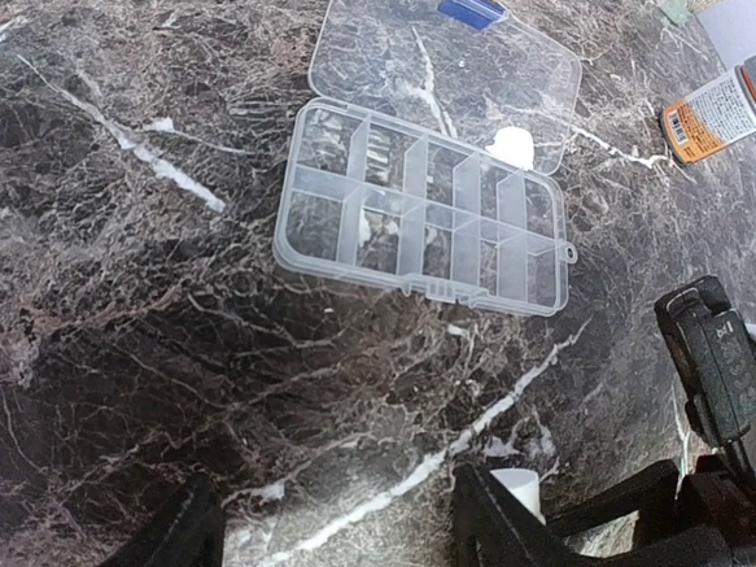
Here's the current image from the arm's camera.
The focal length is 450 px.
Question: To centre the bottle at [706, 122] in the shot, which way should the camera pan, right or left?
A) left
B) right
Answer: B

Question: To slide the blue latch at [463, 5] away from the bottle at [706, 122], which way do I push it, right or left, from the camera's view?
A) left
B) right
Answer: A

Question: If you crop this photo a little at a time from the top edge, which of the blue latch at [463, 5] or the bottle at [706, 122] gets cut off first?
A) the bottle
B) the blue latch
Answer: B

